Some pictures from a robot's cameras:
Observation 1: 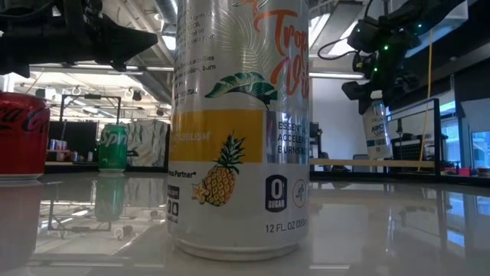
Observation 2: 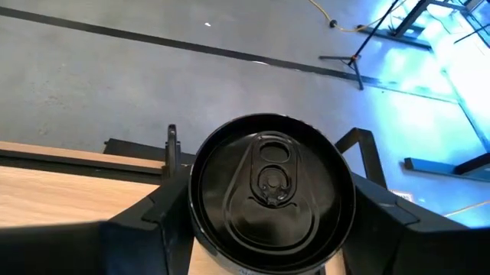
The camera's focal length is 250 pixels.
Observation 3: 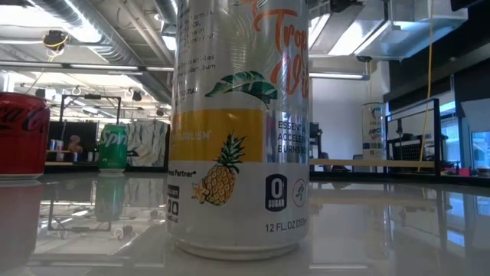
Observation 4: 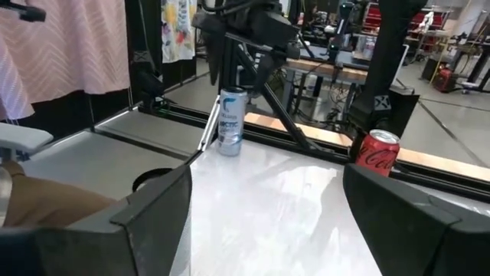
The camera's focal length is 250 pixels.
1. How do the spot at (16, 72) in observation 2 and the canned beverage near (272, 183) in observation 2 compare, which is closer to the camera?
the canned beverage near (272, 183) in observation 2
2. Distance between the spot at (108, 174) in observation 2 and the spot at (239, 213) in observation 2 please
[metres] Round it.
0.22 m
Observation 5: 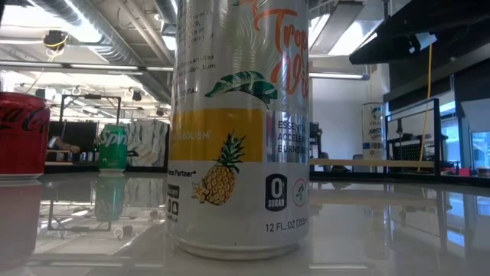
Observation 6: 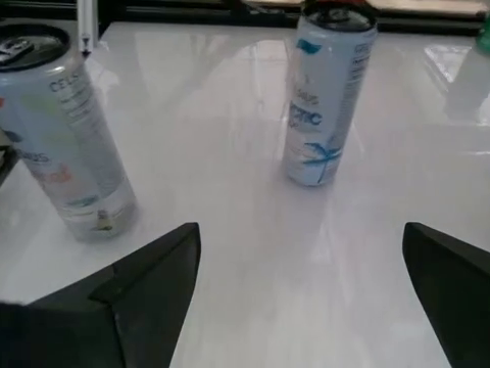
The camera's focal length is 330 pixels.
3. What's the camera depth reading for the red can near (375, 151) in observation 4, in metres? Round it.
0.47 m
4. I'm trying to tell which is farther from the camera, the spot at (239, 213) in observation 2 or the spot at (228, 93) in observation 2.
the spot at (228, 93) in observation 2
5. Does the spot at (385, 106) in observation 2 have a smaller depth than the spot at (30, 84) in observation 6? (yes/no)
no
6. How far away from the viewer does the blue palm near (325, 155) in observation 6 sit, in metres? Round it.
0.29 m
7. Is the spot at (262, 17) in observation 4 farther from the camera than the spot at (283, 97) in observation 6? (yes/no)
no
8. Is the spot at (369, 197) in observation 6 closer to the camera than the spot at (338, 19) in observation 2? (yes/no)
yes
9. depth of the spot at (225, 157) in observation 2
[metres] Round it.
0.08 m
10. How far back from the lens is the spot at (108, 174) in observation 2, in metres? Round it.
0.24 m
